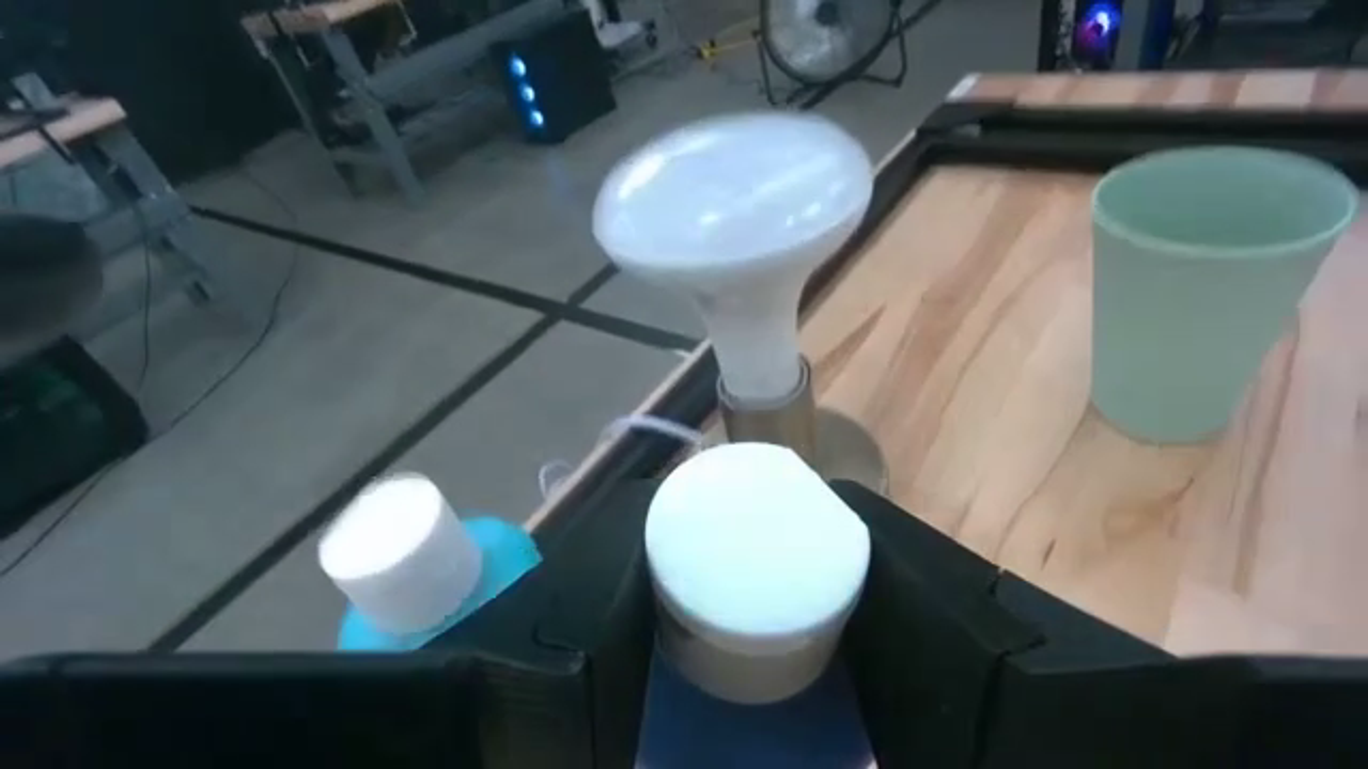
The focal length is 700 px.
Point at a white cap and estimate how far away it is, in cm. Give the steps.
Pixel: (396, 545)
Edges: (355, 500), (451, 611)
Span in pixels = sqrt((451 - 355)^2 + (611 - 500)^2) = 147 px
True span: about 3.2 cm
Depth = focal length * true span / span in pixels = 700 * 3.2 / 147 = 15.2 cm
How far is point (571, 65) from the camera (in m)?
3.282
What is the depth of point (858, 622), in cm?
8.7
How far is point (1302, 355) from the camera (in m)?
0.328
